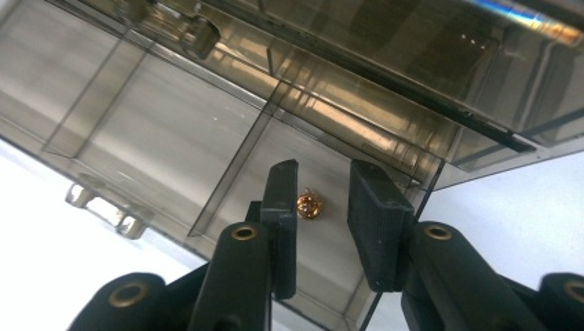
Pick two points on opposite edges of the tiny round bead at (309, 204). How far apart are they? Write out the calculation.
Actual size ≈ 1.3 cm
Edges: (309, 189), (309, 218)
Size in pixels = 218 - 189 = 29 px
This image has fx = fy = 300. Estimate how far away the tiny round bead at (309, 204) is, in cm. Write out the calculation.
Distance from the camera = focal length × actual size / size in pixels = 300 × 1.3 / 29 = 13.4 cm
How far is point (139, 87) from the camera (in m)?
0.147
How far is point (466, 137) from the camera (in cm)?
8.7
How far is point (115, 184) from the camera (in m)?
0.139
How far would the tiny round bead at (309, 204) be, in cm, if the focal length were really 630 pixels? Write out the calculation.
Distance from the camera = focal length × actual size / size in pixels = 630 × 1.3 / 29 = 28.2 cm
